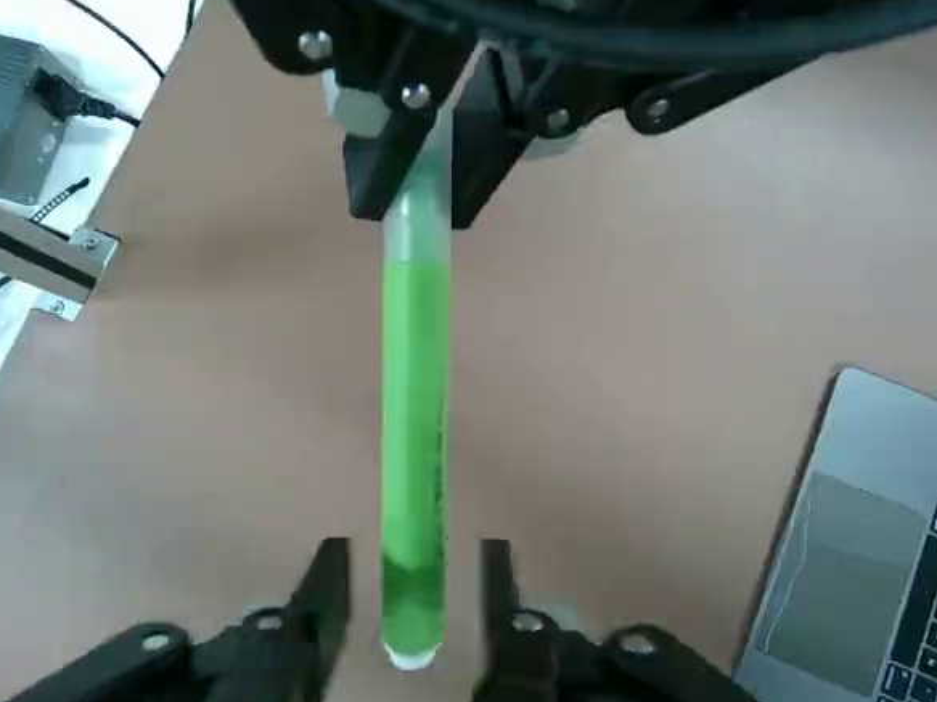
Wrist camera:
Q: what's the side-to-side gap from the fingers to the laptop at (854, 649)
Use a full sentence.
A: Relative to the jaws, the side-to-side position of the laptop at (854, 649) is 28.8 centimetres right.
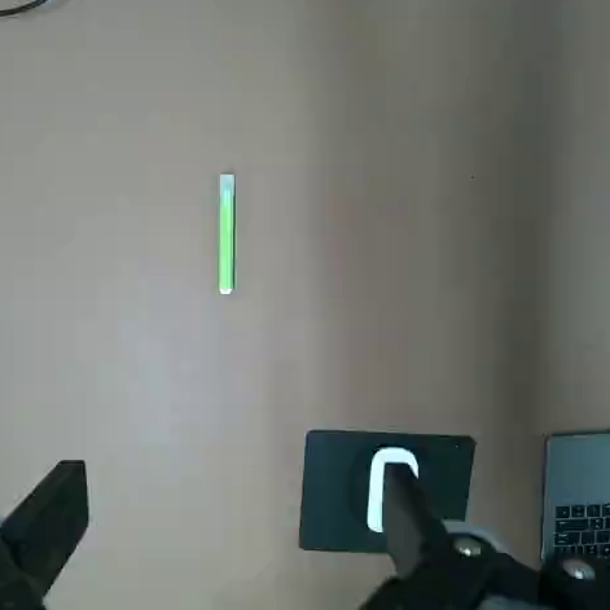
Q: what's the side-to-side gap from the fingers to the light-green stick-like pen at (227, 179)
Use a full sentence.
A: Relative to the jaws, the side-to-side position of the light-green stick-like pen at (227, 179) is 4.1 centimetres left.
